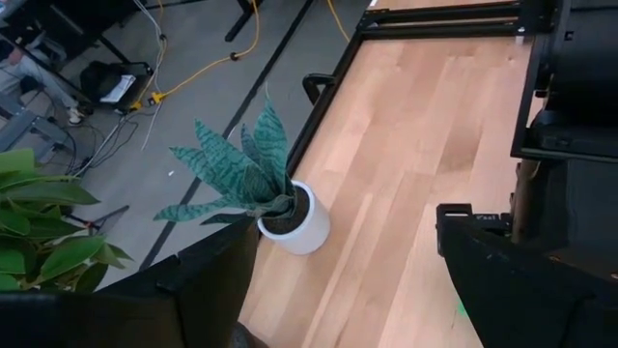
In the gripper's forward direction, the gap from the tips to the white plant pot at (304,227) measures 28.9 centimetres.
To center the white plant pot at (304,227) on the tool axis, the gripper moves 2.1 centimetres left and 15.9 centimetres down.
